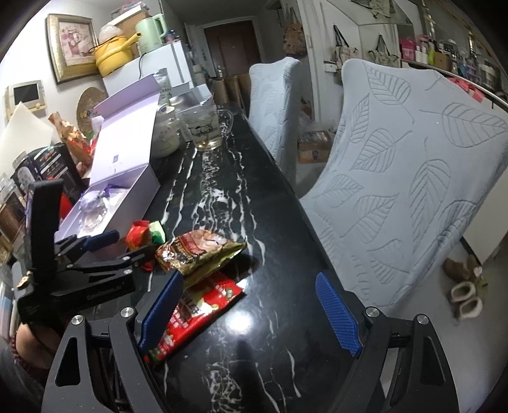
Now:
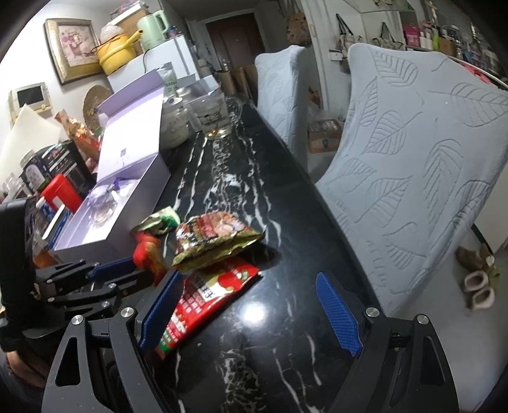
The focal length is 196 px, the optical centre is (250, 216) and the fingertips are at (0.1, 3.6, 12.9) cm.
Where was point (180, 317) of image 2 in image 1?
[169, 331]
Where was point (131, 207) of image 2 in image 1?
[120, 216]
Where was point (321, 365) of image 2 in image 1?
[300, 378]
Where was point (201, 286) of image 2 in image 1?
[187, 302]
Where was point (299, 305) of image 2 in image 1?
[281, 322]
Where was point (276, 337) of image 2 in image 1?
[258, 352]
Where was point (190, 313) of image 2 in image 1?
[177, 328]
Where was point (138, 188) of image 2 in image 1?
[128, 198]
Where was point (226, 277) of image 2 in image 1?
[211, 295]
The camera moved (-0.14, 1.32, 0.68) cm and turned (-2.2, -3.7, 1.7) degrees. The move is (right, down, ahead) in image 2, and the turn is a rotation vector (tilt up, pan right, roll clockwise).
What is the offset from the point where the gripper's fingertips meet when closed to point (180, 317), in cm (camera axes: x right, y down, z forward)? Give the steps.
Match in image 1: (169, 331)
Lens distortion: too large to triangulate
Estimated depth ≈ 15.9 cm
Right of the camera ≈ -6.5 cm
Down from the camera ≈ 9.5 cm
From the fingertips = (right, down, depth) - fingertips = (-6.5, 9.5, 15.9) - (0.1, 3.6, 12.9) = (-6.6, 5.9, 3.0) cm
Is that point where the fingertips would close? no
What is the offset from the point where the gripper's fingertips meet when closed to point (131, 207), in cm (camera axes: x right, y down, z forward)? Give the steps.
Match in image 1: (120, 216)
Lens distortion: too large to triangulate
Estimated depth ≈ 26.5 cm
Right of the camera ≈ -18.4 cm
Down from the camera ≈ -1.5 cm
From the fingertips = (right, down, depth) - fingertips = (-18.4, -1.5, 26.5) - (0.1, 3.6, 12.9) = (-18.5, -5.1, 13.6) cm
Is that point where the fingertips would close? no
